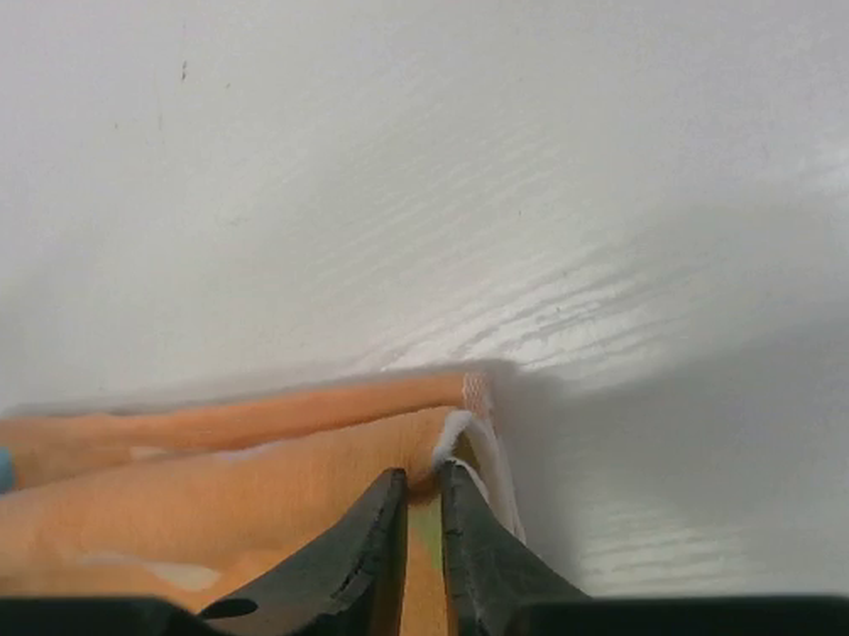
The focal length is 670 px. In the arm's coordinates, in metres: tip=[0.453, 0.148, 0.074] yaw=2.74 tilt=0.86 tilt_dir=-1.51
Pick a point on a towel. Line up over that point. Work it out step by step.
Towel: pixel (183, 503)
Where the gripper would land: (451, 471)
Error right in the picture ≈ -0.090 m
Error up in the picture ≈ -0.019 m
Picture right, in the arm's axes = (cos(yaw), sin(yaw)) = (cos(2.74), sin(2.74)) = (-0.920, 0.391)
Picture up, in the arm's axes = (-sin(yaw), cos(yaw)) = (-0.391, -0.920)
Move = error right × picture right + error up × picture up = -0.090 × (-0.920, 0.391) + (-0.019) × (-0.391, -0.920) = (0.090, -0.018) m
New position = tip + move = (0.453, 0.148) + (0.090, -0.018) = (0.543, 0.130) m
Distance to move = √(0.090² + (-0.018)²) = 0.092 m
Lined up to begin with (within 0.02 m)? 0.092 ≥ 0.02, so no
